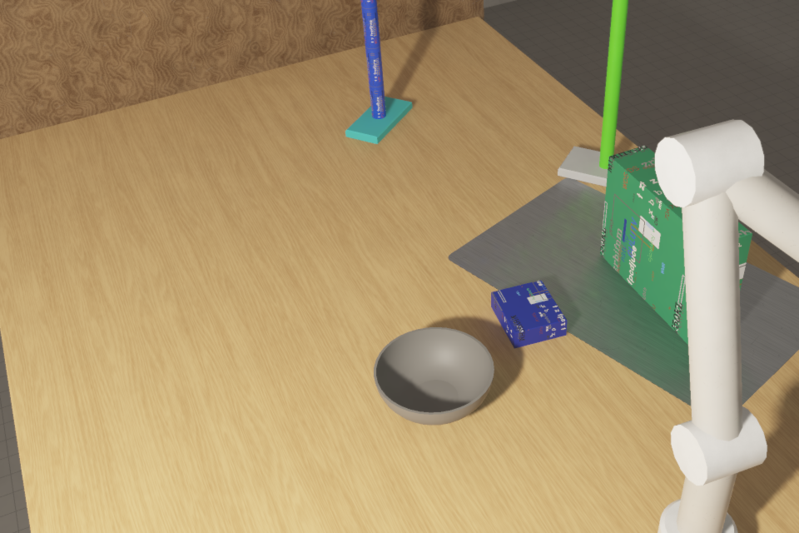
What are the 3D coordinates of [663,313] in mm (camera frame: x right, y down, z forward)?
(334, 59, 1193)

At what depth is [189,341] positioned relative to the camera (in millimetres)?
1225

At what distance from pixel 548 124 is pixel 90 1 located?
79.5 centimetres

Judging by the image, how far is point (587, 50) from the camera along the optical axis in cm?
365.9

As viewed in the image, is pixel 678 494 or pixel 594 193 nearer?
pixel 678 494

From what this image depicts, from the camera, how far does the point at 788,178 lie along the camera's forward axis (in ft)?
9.613

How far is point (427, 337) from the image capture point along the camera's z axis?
3.760ft

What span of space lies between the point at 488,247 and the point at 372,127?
0.359 metres

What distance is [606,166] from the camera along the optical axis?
4.706 ft

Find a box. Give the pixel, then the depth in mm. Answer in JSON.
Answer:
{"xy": [528, 314], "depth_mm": 1182}

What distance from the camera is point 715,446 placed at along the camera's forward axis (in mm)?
816

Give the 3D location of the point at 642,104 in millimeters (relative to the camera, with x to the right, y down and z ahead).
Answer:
(857, -570, 3324)

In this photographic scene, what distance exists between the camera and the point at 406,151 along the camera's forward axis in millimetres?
1541

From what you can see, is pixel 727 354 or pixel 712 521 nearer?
pixel 727 354

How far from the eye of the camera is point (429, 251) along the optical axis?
1335 millimetres

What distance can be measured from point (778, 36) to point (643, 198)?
9.404 ft

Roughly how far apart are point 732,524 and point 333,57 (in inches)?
46.94
